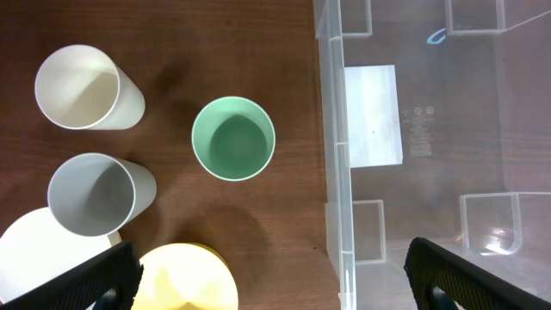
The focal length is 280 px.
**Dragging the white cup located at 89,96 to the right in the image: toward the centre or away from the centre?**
toward the centre

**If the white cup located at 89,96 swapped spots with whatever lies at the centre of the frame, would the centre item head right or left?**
left

